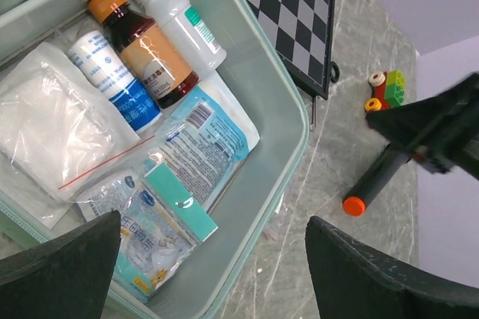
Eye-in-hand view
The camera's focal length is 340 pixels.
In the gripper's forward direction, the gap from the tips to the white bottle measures 21 centimeters.
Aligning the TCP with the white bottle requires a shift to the left.
